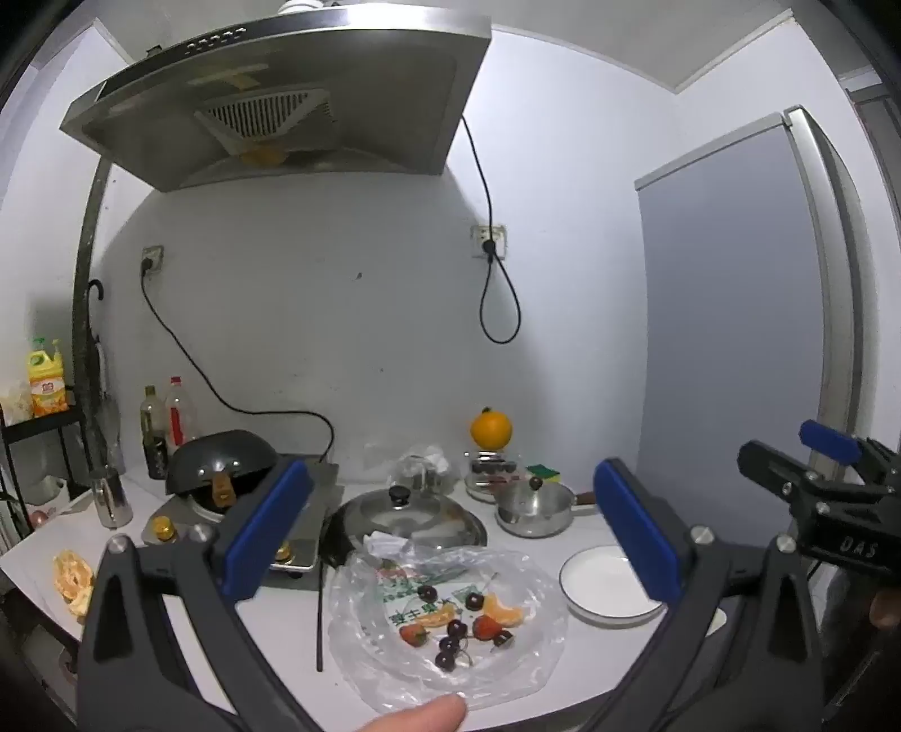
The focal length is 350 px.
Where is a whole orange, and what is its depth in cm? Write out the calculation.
Location: (493, 431)
Opposite edges: (478, 446), (505, 415)
Apparent span = √((505 - 478)² + (446 - 415)²) = 41 px
True span ≈ 9.2 cm
Distance from the camera = focal length · true span / apparent span = 350 · 9.2 / 41 = 78.5 cm
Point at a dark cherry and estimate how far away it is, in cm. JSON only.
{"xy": [473, 603], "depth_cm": 40.2}
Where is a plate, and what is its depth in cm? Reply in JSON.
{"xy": [602, 588], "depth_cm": 41.4}
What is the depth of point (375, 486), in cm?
84.2
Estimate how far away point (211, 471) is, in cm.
51.6
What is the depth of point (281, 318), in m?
0.81
